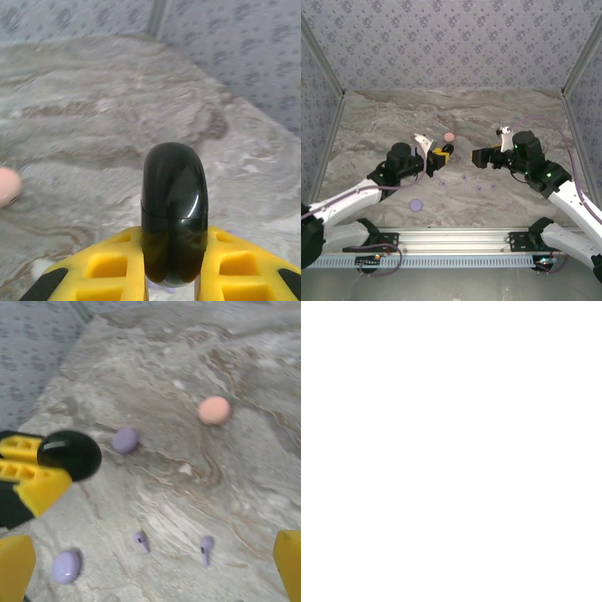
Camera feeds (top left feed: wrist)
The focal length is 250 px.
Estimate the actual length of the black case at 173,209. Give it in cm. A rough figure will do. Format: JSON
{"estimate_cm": 4}
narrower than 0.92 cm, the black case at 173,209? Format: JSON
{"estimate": false}
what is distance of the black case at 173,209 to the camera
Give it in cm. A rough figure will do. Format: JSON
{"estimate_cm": 7}
